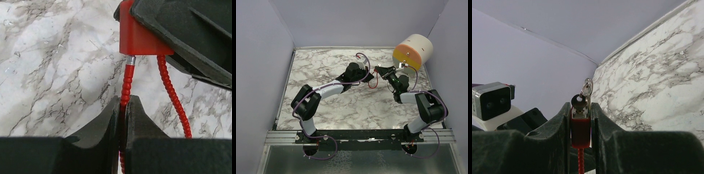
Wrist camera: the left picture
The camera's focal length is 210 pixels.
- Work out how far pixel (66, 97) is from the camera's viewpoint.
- Looks like 29.4 centimetres.
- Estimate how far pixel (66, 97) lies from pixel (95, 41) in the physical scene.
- I'd say 10.2 centimetres.
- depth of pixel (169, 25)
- Looks like 11.1 centimetres.
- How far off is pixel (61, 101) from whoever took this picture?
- That's 28.9 centimetres.
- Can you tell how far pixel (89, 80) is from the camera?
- Pixel (89, 80) sits about 31.5 centimetres away.
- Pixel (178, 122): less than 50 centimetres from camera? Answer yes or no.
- Yes
